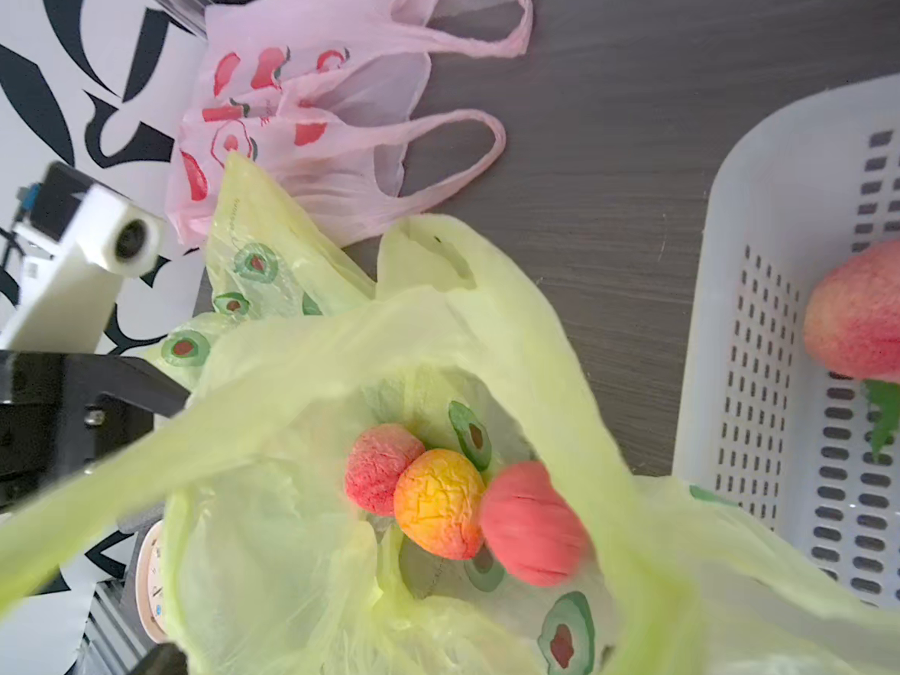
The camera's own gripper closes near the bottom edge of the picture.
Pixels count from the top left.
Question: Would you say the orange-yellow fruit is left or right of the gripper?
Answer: The orange-yellow fruit? right.

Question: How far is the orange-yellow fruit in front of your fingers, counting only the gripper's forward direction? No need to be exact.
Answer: About 0.17 m.

